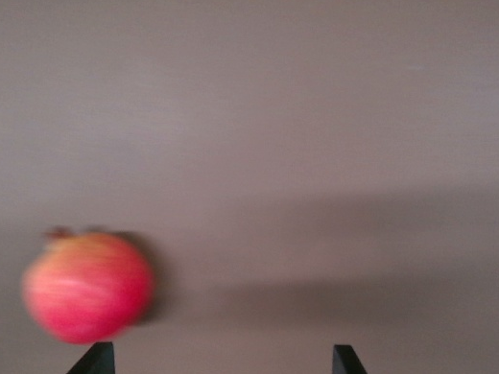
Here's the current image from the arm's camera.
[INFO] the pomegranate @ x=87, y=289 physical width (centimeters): 7.8
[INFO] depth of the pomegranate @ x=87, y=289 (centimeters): 23.3
